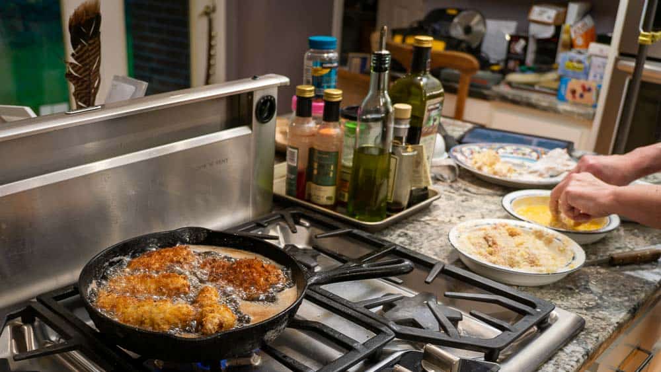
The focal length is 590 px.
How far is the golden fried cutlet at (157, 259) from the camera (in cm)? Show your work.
Edge pixels: (126, 267), (193, 251)
True span ≈ 10.6 cm
Span in the image = √((193 - 126)² + (267 - 251)²) = 69 px
Distance = focal length × true span / span in the image = 590 × 10.6 / 69 = 90.6 cm
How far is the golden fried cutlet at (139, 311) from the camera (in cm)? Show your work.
Edge pixels: (95, 304), (195, 316)
True span ≈ 13.1 cm
Span in the image = √((195 - 95)² + (316 - 304)²) = 101 px
Distance = focal length × true span / span in the image = 590 × 13.1 / 101 = 76.5 cm
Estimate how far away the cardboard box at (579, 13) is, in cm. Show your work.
Edge pixels: (566, 9), (590, 9)
True span ≈ 14.3 cm
Span in the image = 590 - 566 = 24 px
Distance = focal length × true span / span in the image = 590 × 14.3 / 24 = 351.5 cm
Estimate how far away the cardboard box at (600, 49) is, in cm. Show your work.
Edge pixels: (588, 47), (609, 52)
True span ≈ 11.5 cm
Span in the image = √((609 - 588)² + (52 - 47)²) = 22 px
Distance = focal length × true span / span in the image = 590 × 11.5 / 22 = 308.4 cm
